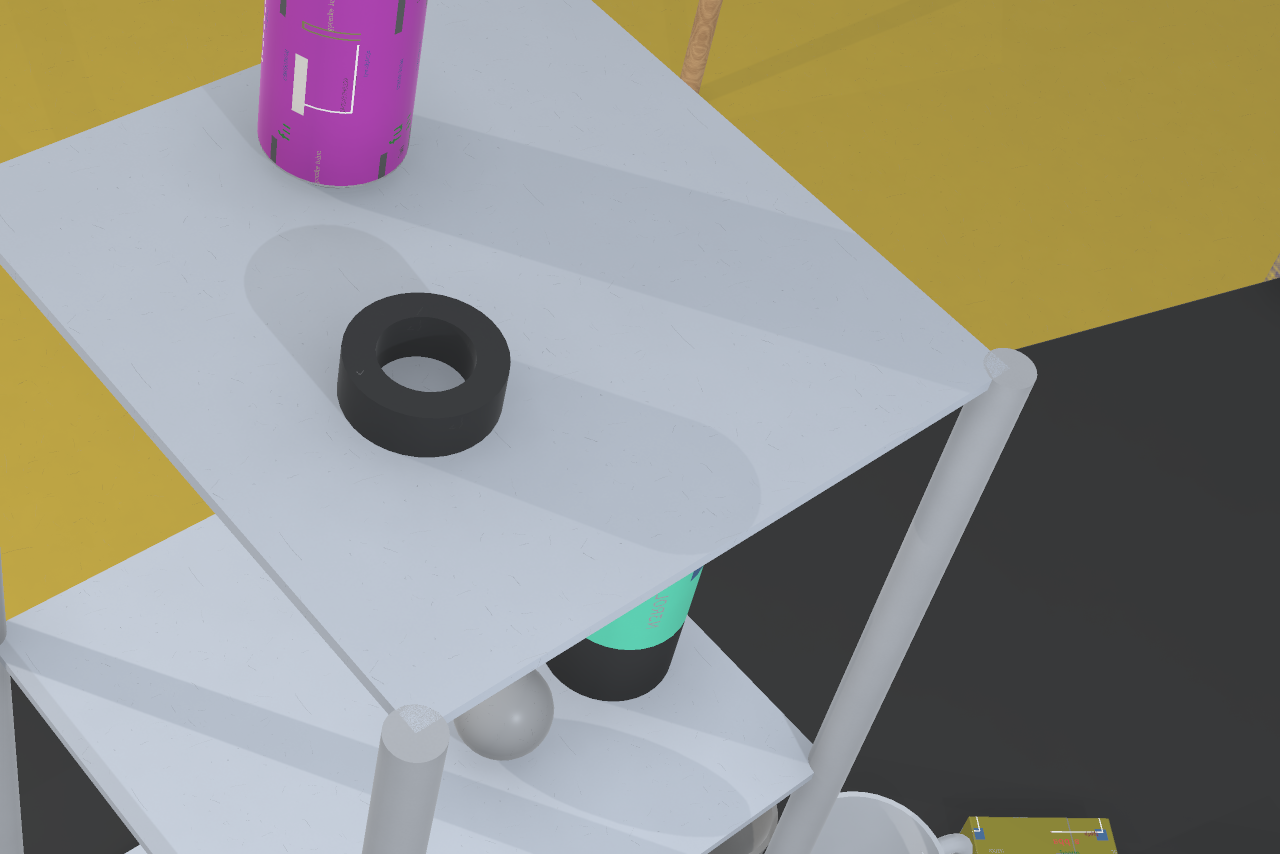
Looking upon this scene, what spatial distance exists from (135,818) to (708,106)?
14.34 inches

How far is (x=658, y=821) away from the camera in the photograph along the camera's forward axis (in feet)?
2.952

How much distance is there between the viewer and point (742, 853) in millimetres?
1156

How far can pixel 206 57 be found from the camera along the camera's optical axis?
2608 mm

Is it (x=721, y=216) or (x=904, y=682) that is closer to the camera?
(x=721, y=216)

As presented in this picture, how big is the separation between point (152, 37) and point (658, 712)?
1884 millimetres

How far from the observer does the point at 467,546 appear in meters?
0.650

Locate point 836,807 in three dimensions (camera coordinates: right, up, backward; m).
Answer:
(0.104, -0.201, -1.127)

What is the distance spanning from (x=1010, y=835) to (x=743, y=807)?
0.347 metres

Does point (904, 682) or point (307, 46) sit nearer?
point (307, 46)

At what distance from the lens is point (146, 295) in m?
0.693

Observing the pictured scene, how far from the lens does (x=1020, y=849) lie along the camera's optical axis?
1.204m

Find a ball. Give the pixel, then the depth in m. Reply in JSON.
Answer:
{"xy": [509, 720], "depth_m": 0.876}

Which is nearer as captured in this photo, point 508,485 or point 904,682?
point 508,485

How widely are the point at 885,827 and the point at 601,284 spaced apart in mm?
503

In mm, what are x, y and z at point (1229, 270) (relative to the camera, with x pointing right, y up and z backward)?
(744, 198, -2690)

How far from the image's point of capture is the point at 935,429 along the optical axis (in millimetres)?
1444

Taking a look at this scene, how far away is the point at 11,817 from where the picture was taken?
1.002 metres
